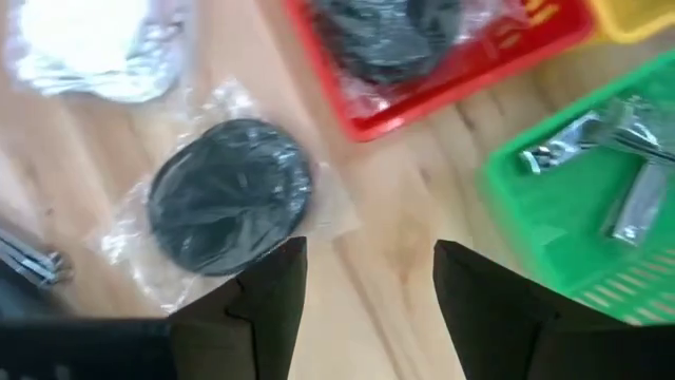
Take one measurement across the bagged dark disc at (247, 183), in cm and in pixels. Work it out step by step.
Actual size ≈ 9.8 cm
Opposite edges: (160, 246), (299, 147)
Apparent size = √((299 - 160)² + (246 - 147)²) = 171 px
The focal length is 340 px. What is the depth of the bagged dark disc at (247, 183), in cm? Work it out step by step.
Depth = focal length × actual size / apparent size = 340 × 9.8 / 171 = 19.5 cm
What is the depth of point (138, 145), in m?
0.202
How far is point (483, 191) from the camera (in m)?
0.198
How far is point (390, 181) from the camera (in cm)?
20.0
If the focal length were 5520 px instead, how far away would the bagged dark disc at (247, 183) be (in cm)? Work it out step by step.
Depth = focal length × actual size / apparent size = 5520 × 9.8 / 171 = 316.4 cm
